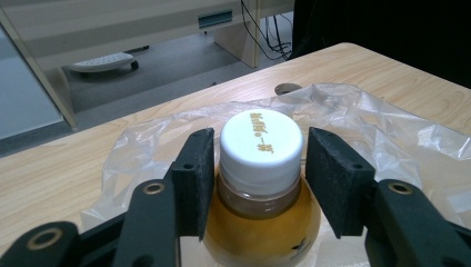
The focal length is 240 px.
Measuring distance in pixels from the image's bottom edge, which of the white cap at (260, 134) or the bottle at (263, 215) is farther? The white cap
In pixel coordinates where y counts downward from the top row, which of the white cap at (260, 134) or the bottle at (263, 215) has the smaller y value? The white cap
